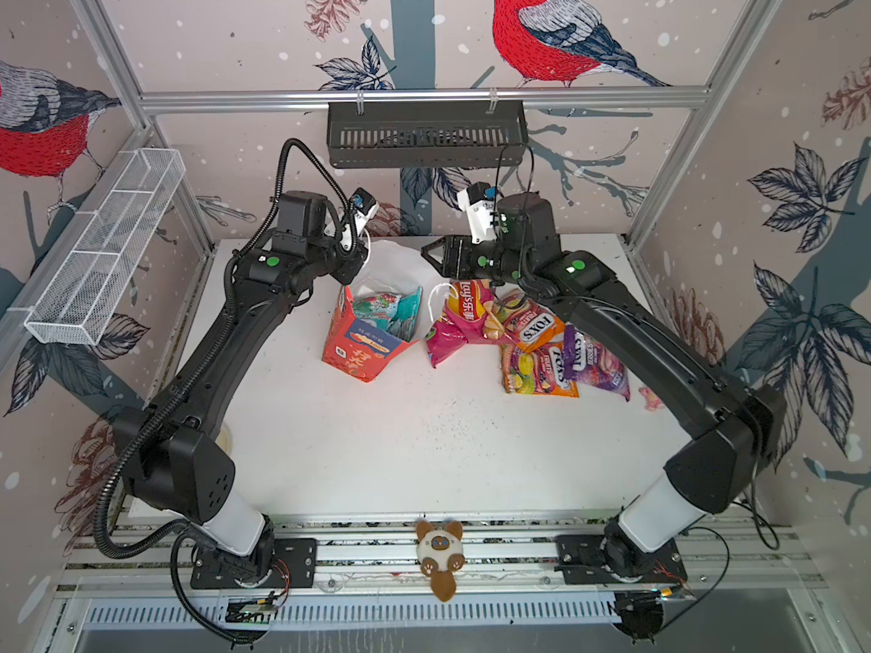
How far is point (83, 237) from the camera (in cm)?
75.0
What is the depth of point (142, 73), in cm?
91.2
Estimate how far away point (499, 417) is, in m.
0.916
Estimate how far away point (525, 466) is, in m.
0.853
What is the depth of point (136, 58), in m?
0.903
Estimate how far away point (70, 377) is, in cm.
77.9
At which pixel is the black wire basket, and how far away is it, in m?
(357, 138), 0.951 m
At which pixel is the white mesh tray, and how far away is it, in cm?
(80, 297), 72.6 cm
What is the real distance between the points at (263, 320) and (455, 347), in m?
0.547
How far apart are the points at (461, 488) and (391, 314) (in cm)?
36.4
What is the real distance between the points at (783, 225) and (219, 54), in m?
1.086
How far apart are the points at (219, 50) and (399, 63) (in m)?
0.361
